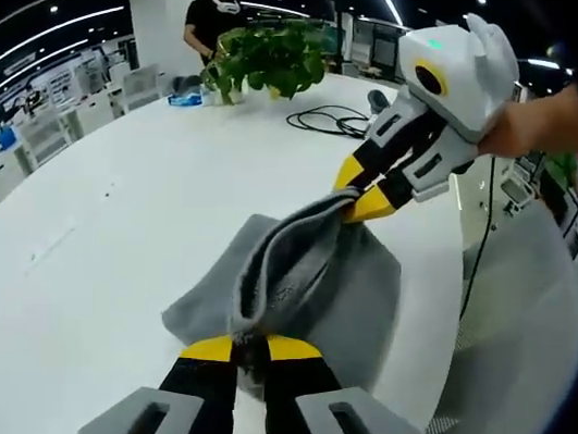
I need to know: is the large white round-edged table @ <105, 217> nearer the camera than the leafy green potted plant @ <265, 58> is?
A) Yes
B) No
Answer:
A
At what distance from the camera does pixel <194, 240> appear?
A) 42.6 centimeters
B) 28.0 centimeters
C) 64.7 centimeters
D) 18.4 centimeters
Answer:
B
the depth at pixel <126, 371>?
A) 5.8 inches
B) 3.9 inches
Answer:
A
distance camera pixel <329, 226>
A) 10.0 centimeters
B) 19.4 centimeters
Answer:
B
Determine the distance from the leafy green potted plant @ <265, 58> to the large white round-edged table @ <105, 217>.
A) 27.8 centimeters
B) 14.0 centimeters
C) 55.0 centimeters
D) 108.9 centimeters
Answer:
C
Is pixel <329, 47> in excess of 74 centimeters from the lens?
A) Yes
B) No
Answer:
A
